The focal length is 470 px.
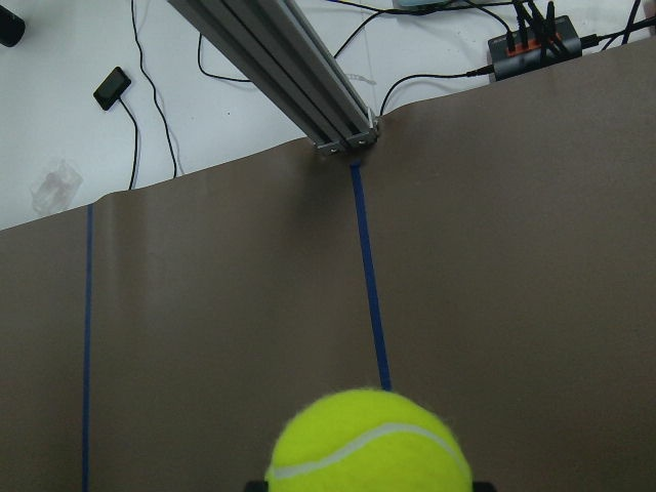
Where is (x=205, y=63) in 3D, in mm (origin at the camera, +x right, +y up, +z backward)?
(-206, 305, -794)

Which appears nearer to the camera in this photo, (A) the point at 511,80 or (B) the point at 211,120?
(A) the point at 511,80

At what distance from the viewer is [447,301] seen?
451mm

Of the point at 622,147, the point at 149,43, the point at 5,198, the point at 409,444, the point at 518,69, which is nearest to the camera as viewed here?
the point at 409,444

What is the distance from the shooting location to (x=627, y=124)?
16.60 inches

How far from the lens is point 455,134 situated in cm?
48.1

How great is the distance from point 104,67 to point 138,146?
0.211m

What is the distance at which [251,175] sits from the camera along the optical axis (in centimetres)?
57.2

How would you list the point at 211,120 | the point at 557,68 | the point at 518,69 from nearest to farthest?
the point at 557,68 → the point at 518,69 → the point at 211,120

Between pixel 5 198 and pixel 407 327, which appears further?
pixel 5 198

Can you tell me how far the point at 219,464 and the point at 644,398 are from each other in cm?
40.9

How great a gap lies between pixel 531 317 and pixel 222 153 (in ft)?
1.677

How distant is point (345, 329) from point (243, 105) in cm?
42.7

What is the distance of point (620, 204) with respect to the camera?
0.411 meters

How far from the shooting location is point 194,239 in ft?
1.923

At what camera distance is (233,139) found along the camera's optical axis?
733 millimetres

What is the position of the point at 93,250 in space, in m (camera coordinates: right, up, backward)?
(-0.322, -0.009, -0.650)

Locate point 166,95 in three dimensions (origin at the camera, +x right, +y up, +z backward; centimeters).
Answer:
(-27.8, 25.5, -81.3)

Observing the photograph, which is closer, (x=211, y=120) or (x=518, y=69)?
(x=518, y=69)

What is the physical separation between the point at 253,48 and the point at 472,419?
36.2cm

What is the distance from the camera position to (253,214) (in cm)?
55.9

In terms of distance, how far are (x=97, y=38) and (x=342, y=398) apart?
99.8cm

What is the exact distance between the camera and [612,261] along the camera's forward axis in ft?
1.326
